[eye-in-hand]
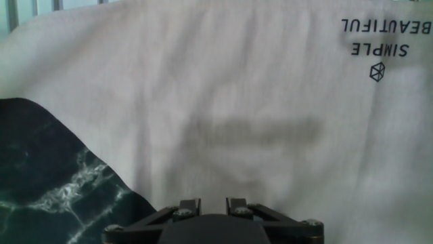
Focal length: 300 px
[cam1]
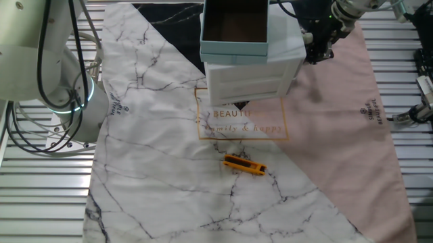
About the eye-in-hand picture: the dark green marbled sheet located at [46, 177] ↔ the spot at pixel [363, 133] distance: 32.0 cm
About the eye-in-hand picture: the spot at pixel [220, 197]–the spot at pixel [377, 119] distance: 17.5 cm
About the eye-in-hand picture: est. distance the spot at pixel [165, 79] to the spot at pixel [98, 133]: 8.5 cm
